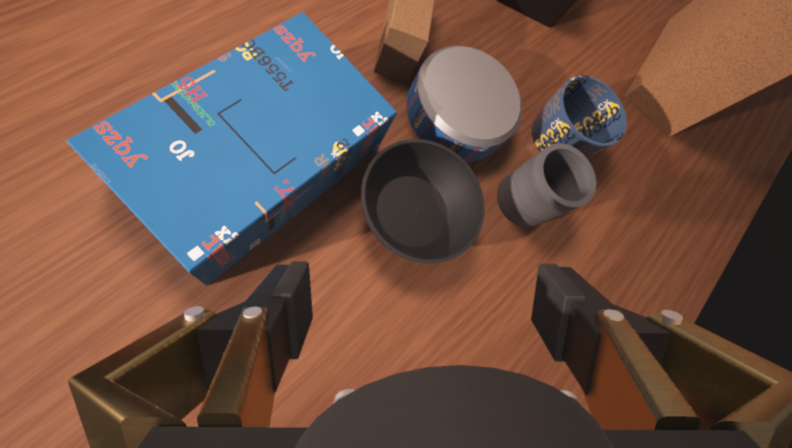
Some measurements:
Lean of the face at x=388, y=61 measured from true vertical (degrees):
0 deg
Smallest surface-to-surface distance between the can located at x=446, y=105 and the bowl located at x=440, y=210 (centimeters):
1.1 centimeters
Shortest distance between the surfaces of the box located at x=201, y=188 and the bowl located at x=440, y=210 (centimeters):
0.9 centimeters
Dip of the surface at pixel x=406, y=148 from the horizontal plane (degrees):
71 deg
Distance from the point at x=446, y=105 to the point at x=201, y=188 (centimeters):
16.9 centimeters
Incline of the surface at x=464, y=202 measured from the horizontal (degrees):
60 deg
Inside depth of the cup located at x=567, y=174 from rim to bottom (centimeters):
5.0 centimeters
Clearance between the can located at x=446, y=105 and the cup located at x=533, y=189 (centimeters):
2.2 centimeters
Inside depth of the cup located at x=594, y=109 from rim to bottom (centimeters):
4.3 centimeters
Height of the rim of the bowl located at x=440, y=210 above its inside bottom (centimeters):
2.6 centimeters
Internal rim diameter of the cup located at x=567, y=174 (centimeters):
3.9 centimeters
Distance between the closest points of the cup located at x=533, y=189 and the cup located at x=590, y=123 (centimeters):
2.1 centimeters
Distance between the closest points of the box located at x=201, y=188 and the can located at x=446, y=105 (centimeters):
3.2 centimeters
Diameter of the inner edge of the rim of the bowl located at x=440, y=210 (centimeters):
8.0 centimeters
